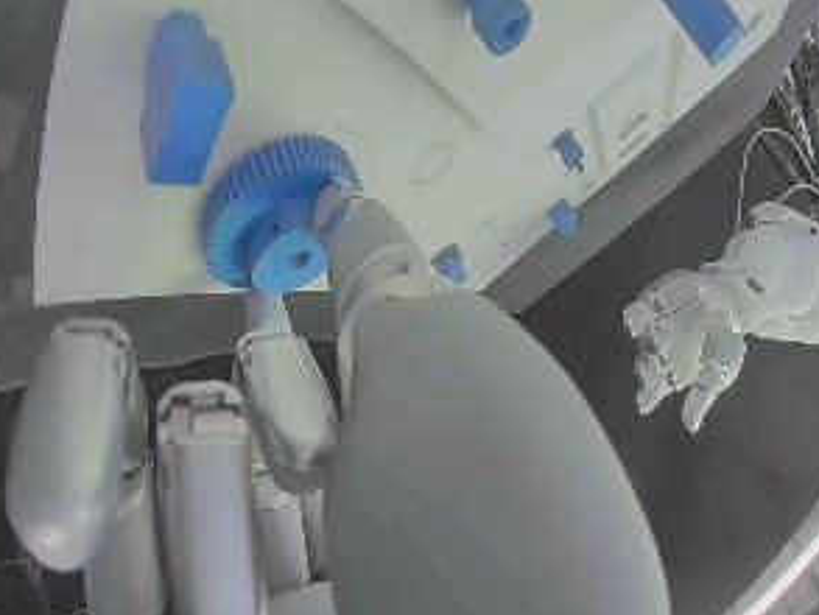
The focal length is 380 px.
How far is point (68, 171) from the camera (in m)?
0.075
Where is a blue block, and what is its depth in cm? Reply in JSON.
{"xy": [188, 88], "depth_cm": 5.4}
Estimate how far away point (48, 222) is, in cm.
8.2
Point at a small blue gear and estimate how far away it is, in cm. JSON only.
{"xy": [258, 230], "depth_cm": 12.0}
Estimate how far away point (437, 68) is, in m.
0.098
